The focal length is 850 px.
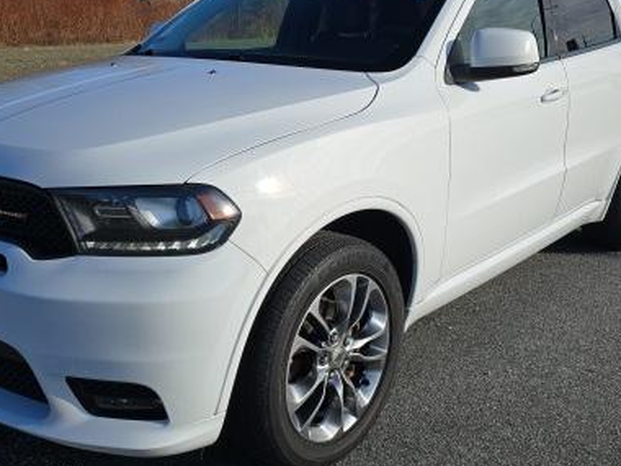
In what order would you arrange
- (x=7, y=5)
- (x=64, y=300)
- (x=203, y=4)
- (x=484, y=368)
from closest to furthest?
(x=64, y=300)
(x=484, y=368)
(x=203, y=4)
(x=7, y=5)

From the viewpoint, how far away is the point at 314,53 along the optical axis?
140 inches

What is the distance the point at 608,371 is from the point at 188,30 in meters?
2.55

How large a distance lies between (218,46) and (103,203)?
70.1 inches

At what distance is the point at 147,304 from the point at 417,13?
6.10 ft

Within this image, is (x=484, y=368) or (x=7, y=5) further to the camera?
(x=7, y=5)

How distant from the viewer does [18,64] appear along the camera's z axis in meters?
18.9

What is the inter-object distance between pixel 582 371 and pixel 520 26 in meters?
1.59

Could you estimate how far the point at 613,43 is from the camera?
476 cm

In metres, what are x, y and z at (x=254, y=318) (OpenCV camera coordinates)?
(-0.17, 0.25, 2.52)

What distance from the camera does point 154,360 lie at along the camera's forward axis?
2.37 meters

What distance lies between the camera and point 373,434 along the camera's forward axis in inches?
125

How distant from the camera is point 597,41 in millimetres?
4593

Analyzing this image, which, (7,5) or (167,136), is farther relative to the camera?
(7,5)

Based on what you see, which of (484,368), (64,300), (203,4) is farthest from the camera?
(203,4)

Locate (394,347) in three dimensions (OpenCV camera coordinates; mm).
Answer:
(309, 420, 3137)

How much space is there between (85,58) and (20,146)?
1984 centimetres

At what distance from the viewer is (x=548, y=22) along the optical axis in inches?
164

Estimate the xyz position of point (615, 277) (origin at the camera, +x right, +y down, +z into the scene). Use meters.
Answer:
(1.74, 0.25, 4.89)

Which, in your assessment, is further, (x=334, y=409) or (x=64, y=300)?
(x=334, y=409)

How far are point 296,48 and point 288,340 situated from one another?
1522 millimetres

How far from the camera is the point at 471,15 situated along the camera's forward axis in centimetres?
357

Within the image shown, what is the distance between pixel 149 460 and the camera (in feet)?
9.62
